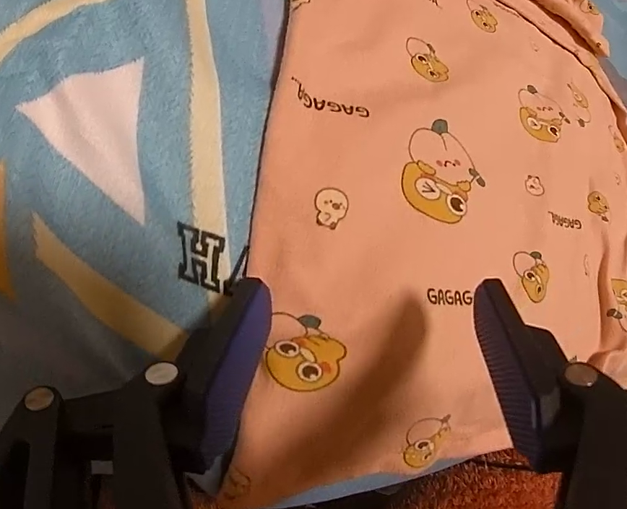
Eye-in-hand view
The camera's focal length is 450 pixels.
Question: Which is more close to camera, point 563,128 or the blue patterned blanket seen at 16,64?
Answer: The blue patterned blanket seen at 16,64

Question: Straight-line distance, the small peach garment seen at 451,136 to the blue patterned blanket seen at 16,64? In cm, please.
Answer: About 16.7 cm

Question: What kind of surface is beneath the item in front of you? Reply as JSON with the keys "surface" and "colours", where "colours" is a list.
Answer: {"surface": "soft, blanket-like fabric", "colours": ["blue", "pale yellow", "white"]}

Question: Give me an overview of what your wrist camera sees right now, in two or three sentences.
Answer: A peach-coloured cloth item printed with cartoon characters and the word "GAGAGA" is spread out in front of me. It lies over a soft blue fabric with pale yellow and white shapes, and some reddish-brown material shows along the bottom. The two dark jaws of my gripper reach in from the lower left and lower right.

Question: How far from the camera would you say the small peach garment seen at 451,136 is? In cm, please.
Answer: About 17.8 cm

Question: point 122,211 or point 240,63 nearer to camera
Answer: Point 122,211

